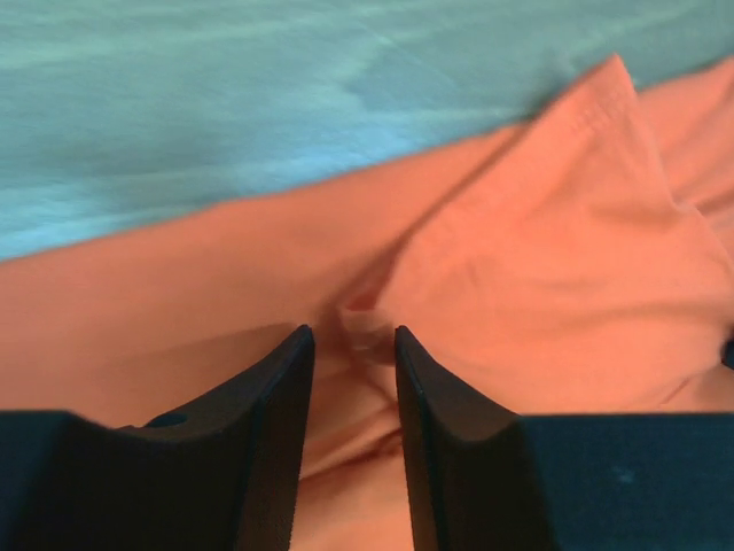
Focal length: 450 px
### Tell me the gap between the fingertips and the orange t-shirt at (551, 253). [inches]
3.6 in

